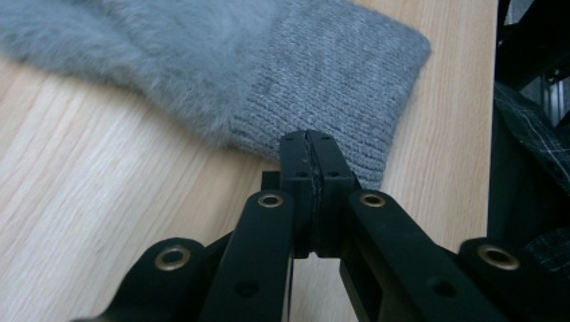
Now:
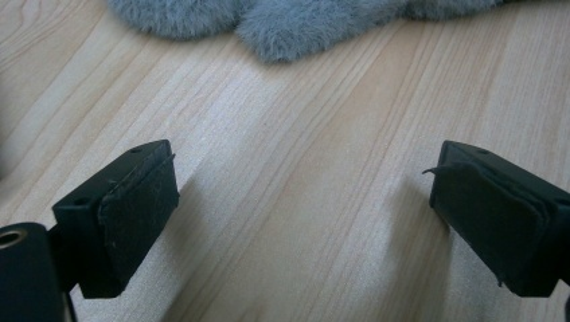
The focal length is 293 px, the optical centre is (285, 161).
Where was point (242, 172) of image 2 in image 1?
[77, 302]
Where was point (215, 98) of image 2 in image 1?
[38, 217]
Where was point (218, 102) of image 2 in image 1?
[42, 222]
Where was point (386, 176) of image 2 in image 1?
hidden
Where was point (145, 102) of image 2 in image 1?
out of view
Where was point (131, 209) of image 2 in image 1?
on the gripper
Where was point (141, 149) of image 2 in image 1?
on the gripper
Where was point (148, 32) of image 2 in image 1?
out of view
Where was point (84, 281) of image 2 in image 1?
on the gripper
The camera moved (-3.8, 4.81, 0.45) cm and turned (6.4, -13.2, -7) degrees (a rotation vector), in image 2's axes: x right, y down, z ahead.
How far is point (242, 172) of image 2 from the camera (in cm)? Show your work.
Match in image 1: (77, 302)
Lens distortion: small
Corrected for the turn = (77, 302) rotated by (-6.4, 13.2, 7) degrees = (142, 302)
Parallax in y = 302 - 172 = 130 px
Pixels from centre = 302 - 161 = 141 px
Depth = (focal length * move down - pixels from centre * move ahead) / parallax = (293 * 4.81 - 141 * 0.45) / 130 = (1409.33 - 63.45) / 130 = 1345.88 / 130 = 10.4 cm
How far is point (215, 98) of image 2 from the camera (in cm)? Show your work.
Match in image 1: (38, 217)
Lens distortion: small
Corrected for the turn = (38, 217) rotated by (-6.4, 13.2, 7) degrees = (127, 218)
Parallax in y = 218 - 98 = 120 px
Pixels from centre = 218 - 161 = 57 px
Depth = (focal length * move down - pixels from centre * move ahead) / parallax = (293 * 4.81 - 57 * 0.45) / 120 = (1409.33 - 25.65) / 120 = 1383.68 / 120 = 11.5 cm
